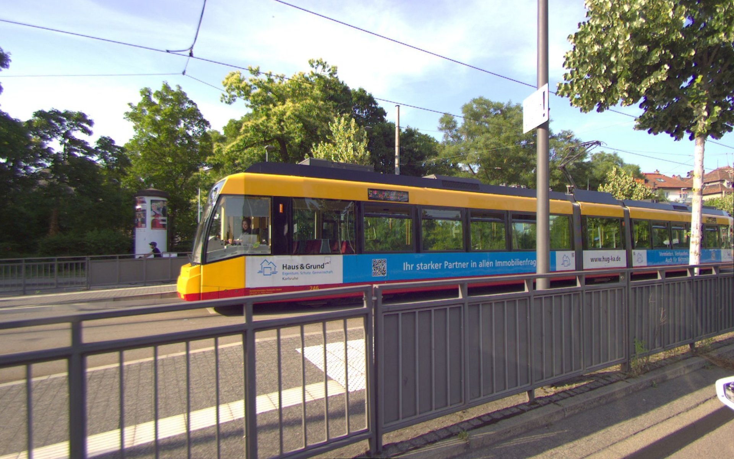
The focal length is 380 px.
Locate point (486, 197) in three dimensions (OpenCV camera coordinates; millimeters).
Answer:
(3576, -1033, 11513)

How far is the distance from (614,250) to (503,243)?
6.43 meters

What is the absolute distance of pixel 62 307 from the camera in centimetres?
854

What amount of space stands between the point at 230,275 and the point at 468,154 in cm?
2512

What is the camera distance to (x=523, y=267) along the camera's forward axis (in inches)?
481

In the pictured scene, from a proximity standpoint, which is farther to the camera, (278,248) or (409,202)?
(409,202)

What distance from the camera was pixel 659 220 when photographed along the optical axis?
20.5 meters

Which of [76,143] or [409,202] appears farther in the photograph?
[76,143]

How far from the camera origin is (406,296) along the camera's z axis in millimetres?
10482

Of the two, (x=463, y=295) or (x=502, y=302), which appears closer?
(x=502, y=302)

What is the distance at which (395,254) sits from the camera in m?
9.71

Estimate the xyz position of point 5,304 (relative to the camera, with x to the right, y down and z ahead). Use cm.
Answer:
(-827, 158, 856)

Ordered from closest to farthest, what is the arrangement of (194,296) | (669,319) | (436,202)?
(669,319) → (194,296) → (436,202)

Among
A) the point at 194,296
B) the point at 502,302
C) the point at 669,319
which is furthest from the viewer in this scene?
the point at 502,302

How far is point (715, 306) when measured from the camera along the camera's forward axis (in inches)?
191

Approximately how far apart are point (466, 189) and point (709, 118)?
19.2 ft

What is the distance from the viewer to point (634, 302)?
3780mm

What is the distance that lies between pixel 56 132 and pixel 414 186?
70.7 feet

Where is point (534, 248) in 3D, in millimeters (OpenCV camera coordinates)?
(1413, 131, 3228)

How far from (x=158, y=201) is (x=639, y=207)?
2248 cm

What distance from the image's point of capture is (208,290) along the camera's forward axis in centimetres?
777

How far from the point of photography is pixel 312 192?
8650 millimetres

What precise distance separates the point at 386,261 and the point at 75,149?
22.9m
